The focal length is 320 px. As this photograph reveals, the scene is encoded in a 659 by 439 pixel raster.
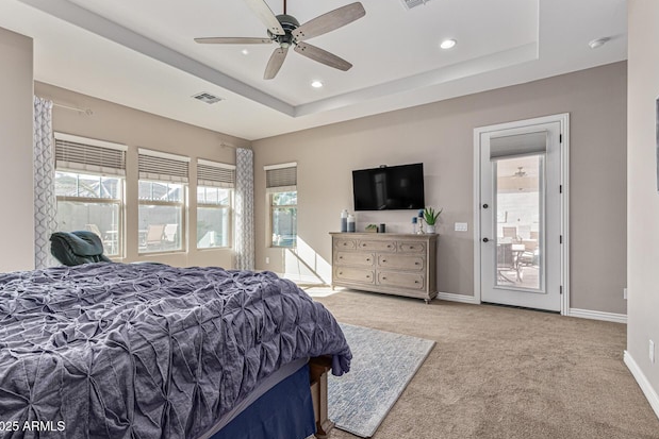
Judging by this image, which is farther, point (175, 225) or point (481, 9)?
point (175, 225)

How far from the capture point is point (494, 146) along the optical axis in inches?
166

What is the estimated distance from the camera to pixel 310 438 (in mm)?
1758

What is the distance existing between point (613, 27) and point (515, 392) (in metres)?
3.24

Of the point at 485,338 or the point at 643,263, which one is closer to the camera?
the point at 643,263

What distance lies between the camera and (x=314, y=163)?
5.82 metres

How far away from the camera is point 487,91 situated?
427 cm

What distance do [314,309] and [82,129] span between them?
4525 millimetres

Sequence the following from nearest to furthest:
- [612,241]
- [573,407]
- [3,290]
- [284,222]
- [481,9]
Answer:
[3,290] < [573,407] < [481,9] < [612,241] < [284,222]

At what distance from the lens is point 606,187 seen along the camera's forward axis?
11.7 feet

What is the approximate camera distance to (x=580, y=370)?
2446 millimetres

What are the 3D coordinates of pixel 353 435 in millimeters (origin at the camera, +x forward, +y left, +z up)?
(1764, -134, -1183)

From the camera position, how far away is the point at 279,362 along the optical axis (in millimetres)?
1323

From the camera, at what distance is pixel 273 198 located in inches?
257

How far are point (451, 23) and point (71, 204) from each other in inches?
198

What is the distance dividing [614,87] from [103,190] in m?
6.53

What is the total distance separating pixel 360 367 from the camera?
2523mm

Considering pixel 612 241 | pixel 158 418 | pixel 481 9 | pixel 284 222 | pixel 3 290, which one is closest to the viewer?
pixel 158 418

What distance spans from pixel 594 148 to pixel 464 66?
1730 mm

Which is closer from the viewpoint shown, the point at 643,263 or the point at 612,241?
the point at 643,263

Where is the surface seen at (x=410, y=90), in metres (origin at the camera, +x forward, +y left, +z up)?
(4.22, -1.06, 1.69)

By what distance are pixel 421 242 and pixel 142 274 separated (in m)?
3.41

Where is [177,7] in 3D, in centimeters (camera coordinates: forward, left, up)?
(288, 136, 189)
